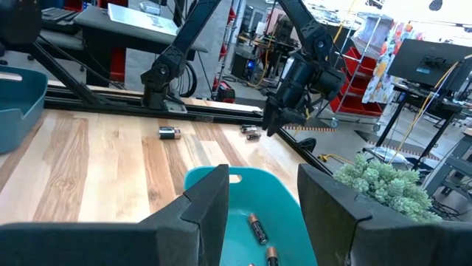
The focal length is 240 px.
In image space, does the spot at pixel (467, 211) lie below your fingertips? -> Yes.
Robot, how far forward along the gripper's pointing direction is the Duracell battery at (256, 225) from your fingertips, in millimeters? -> About 191 mm.
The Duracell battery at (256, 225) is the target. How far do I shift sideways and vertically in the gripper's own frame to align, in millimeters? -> 15 mm right / 198 mm down.
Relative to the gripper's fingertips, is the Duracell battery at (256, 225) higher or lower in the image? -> Lower.
